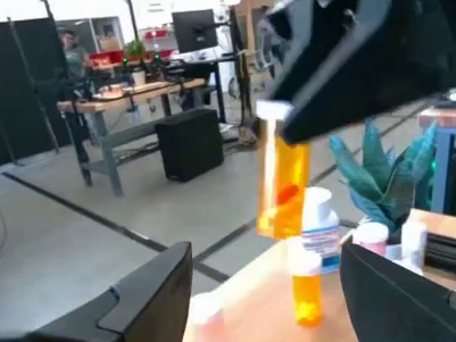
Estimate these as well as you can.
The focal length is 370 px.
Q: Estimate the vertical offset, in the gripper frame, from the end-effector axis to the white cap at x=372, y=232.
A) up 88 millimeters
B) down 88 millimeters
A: B
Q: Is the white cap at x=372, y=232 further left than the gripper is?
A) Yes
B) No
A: B
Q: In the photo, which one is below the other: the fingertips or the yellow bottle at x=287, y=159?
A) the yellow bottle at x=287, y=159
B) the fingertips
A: B
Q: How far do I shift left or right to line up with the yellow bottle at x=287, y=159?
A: Right 10 millimeters
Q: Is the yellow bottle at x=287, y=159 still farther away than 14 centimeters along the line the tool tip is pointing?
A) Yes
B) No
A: B
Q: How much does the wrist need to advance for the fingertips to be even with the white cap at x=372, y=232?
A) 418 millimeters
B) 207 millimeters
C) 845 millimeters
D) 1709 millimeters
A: B
